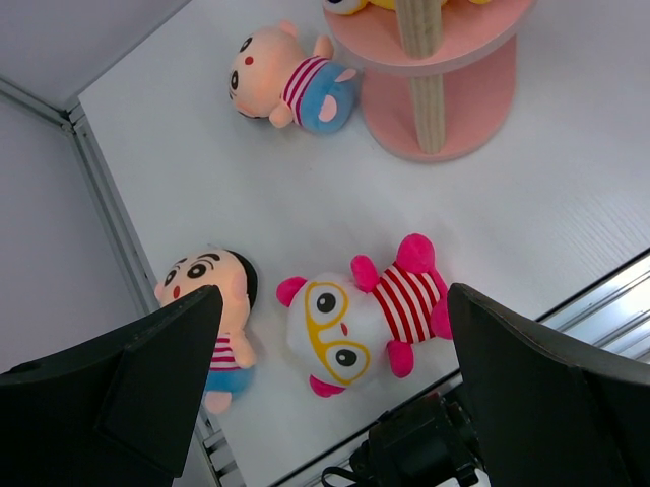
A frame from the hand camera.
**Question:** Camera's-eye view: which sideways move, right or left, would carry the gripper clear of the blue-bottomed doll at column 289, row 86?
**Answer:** right

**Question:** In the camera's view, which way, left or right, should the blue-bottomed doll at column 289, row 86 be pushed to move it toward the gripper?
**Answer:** right

